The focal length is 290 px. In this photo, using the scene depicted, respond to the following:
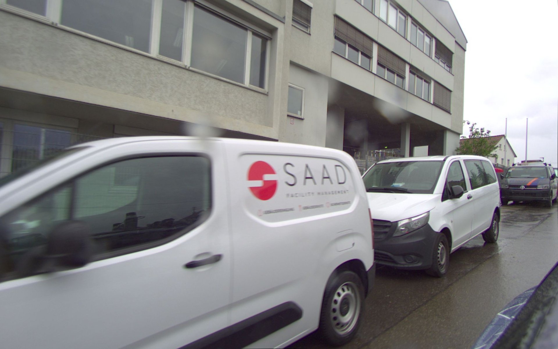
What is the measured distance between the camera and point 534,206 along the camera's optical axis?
12.7 metres

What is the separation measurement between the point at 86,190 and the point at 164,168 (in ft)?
1.32

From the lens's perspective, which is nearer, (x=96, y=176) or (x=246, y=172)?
(x=96, y=176)

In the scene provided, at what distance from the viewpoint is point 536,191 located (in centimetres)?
1314

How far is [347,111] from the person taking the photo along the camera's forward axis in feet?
73.2

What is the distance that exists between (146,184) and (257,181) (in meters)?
0.79

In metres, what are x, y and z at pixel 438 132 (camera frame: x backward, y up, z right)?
(-28.14, 3.65, 15.93)

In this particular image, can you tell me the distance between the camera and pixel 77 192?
1.39 m

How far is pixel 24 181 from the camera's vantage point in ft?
4.18

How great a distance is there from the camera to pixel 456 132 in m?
26.9

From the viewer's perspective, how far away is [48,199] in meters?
1.27

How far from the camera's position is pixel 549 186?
42.6ft

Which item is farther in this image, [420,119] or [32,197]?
[420,119]

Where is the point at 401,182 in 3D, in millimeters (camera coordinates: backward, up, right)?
(-5383, -196, 2359)

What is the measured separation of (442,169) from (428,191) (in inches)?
18.5

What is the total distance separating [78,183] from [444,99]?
28318 millimetres

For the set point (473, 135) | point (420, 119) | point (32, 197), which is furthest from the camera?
point (473, 135)

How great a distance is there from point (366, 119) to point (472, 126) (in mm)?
10746

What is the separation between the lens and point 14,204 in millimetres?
1223

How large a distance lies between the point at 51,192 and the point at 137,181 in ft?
1.25

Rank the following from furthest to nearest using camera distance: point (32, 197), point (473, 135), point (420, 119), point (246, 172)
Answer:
point (473, 135), point (420, 119), point (246, 172), point (32, 197)

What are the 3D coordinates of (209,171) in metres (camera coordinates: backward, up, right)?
(-1.85, 0.00, -0.42)

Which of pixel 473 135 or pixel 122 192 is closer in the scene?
pixel 122 192
